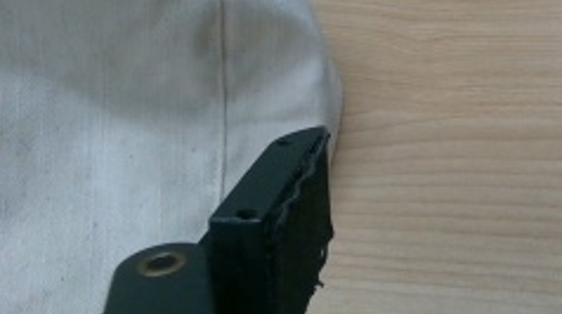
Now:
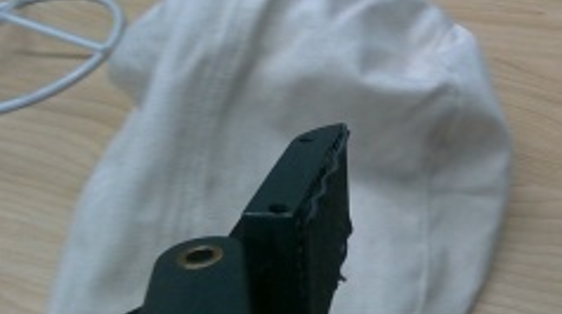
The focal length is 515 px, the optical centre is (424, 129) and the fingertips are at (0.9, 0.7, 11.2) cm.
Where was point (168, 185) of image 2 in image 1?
out of view
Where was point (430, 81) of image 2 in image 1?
out of view
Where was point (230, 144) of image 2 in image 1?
out of view
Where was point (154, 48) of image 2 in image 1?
out of view
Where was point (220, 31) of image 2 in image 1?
out of view
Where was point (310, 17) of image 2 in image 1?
out of view
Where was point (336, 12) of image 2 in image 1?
out of view
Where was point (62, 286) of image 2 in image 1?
out of view
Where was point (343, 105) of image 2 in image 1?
[55, 4]
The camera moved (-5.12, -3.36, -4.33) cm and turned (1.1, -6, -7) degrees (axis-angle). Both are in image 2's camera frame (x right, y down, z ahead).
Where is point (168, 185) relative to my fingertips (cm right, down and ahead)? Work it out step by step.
In image 1: out of view, so can't triangulate
Estimated depth ~ 16.8 cm
Right of the camera = (x - centre x) * depth / focal length = (168 - 424) * 16.8 / 515 = -8.4 cm
Down from the camera = (y - centre y) * depth / focal length = (185 - 129) * 16.8 / 515 = 1.8 cm
Offset = (right, down, depth) - fingertips = (-8.4, 1.8, 16.8) - (0.9, 0.7, 11.2) = (-9.3, 1.1, 5.6) cm
Would closing now pinch that exact spot? no
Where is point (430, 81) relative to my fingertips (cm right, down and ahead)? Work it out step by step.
In image 1: out of view, so can't triangulate
Estimated depth ~ 19.7 cm
Right of the camera = (x - centre x) * depth / focal length = (430 - 424) * 19.7 / 515 = 0.2 cm
Down from the camera = (y - centre y) * depth / focal length = (81 - 129) * 19.7 / 515 = -1.8 cm
Offset = (right, down, depth) - fingertips = (0.2, -1.8, 19.7) - (0.9, 0.7, 11.2) = (-0.7, -2.5, 8.5) cm
Would closing now pinch that exact spot? no
